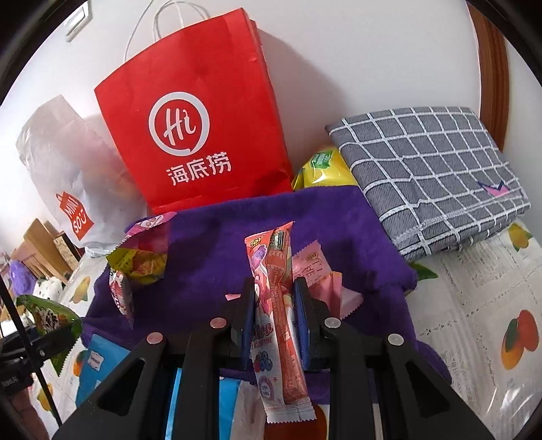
distance camera the spot at pixel (x=283, y=292)
Use cm. Reply in plain English.
The camera is 10 centimetres from the spot at pixel (x=283, y=292).
distance camera the spot at pixel (x=443, y=185)
Use cm. Reply in plain English.
The camera is 20 centimetres from the spot at pixel (x=443, y=185).
distance camera the spot at pixel (x=404, y=272)
Use cm. Reply in plain English.
The camera is 14 centimetres from the spot at pixel (x=404, y=272).
distance camera the spot at pixel (x=165, y=292)
Use cm. Reply in plain English.
The camera is 22 centimetres from the spot at pixel (x=165, y=292).
distance camera the spot at pixel (x=317, y=340)
Use cm. Reply in plain English.
The camera is 7 centimetres from the spot at pixel (x=317, y=340).
distance camera the spot at pixel (x=289, y=202)
Use cm. Reply in plain English.
The camera is 25 centimetres from the spot at pixel (x=289, y=202).
